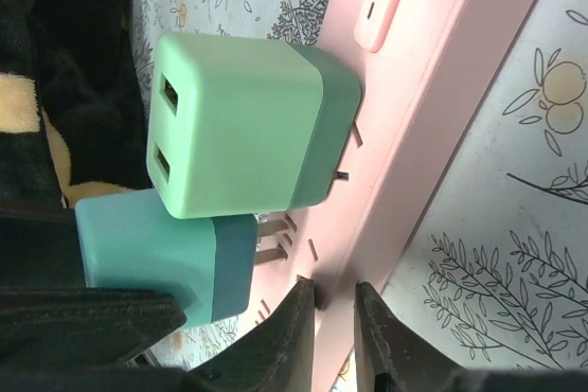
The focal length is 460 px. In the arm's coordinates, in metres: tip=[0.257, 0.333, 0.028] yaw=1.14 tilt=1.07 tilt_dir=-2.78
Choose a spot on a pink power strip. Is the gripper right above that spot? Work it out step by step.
Pink power strip: pixel (419, 32)
Spot straight below the gripper: (335, 292)
Gap right in the image: about 0.039 m
Gap up in the image: about 0.072 m
Image right, in the arm's axes = (cos(yaw), sin(yaw)) = (cos(1.14), sin(1.14)) = (0.418, 0.909)
Image up, in the arm's axes = (-sin(yaw), cos(yaw)) = (-0.909, 0.418)
Move = gap right * image right + gap up * image up = 0.039 * (0.418, 0.909) + 0.072 * (-0.909, 0.418) = (-0.049, 0.066) m
Target = tip + move = (0.257, 0.333) + (-0.049, 0.066) = (0.208, 0.399) m
Distance to move = sqrt((-0.049)^2 + 0.066^2) = 0.082 m
Lined up (within 0.02 m)? 0.082 >= 0.02, so no
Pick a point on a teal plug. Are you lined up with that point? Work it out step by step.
Teal plug: pixel (253, 98)
Spot straight below the gripper: (335, 292)
Gap right in the image: about 0.021 m (as if seen from straight overhead; perspective puts the point's pixel left of the landing spot)
Gap up in the image: about 0.057 m
Image right, in the arm's axes = (cos(yaw), sin(yaw)) = (cos(1.14), sin(1.14)) = (0.418, 0.909)
Image up, in the arm's axes = (-sin(yaw), cos(yaw)) = (-0.909, 0.418)
Move = gap right * image right + gap up * image up = 0.021 * (0.418, 0.909) + 0.057 * (-0.909, 0.418) = (-0.043, 0.043) m
Target = tip + move = (0.257, 0.333) + (-0.043, 0.043) = (0.214, 0.376) m
Distance to move = sqrt((-0.043)^2 + 0.043^2) = 0.061 m
Lined up (within 0.02 m)? 0.061 >= 0.02, so no
